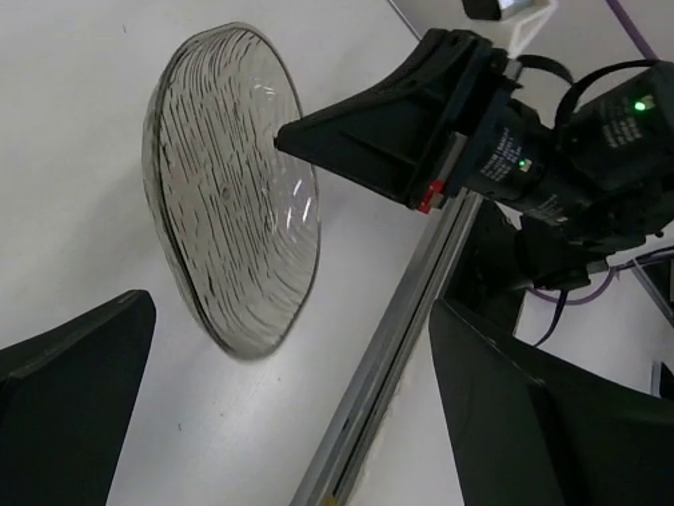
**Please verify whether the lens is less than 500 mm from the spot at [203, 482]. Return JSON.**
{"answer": true}

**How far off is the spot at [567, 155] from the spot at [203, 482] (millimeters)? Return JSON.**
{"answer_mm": 320}

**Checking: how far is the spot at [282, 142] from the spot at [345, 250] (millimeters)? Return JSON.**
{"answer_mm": 228}

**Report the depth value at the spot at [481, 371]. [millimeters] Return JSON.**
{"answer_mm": 107}

